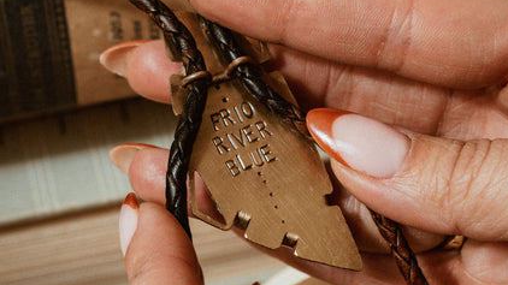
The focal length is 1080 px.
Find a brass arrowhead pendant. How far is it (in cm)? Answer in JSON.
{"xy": [267, 178], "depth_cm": 24.1}
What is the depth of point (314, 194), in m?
0.244
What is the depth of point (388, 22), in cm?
25.3
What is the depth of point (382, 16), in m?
0.253
